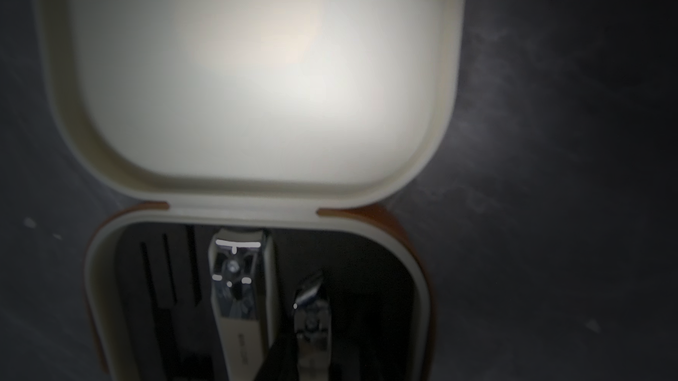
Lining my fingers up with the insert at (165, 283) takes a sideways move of 5.0 centimeters left.
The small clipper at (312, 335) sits 1.2 centimeters from the gripper's fingertips.
